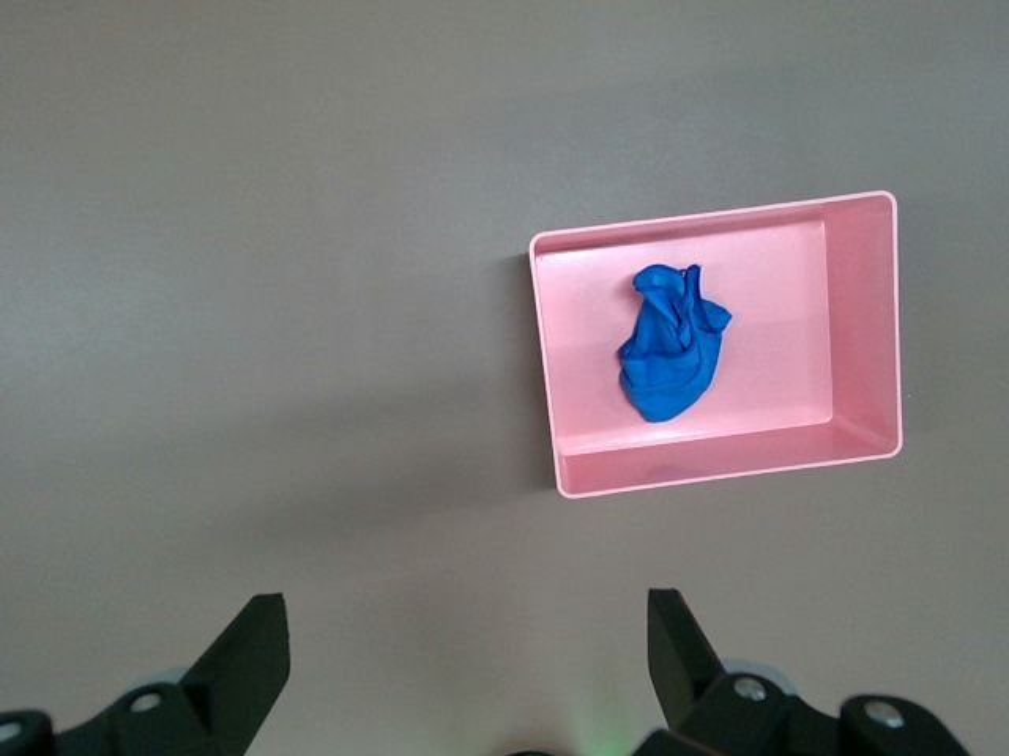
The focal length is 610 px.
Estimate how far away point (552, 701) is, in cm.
70.9
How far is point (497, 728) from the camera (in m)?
0.715
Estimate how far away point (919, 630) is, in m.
0.699
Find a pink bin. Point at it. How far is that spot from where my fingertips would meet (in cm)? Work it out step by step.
Where the fingertips would meet: pixel (468, 602), depth ≈ 16.4 cm
Pink bin: pixel (804, 394), depth ≈ 65.0 cm
Forward = object depth - fingertip depth = 65.0 - 16.4 = 48.6 cm
Right of the fingertips ≈ 32.8 cm
Down from the fingertips ≈ -4.5 cm
Total distance = √(forward² + right² + down²) = √(48.6² + 32.8² + (-4.5)²) = 58.8 cm
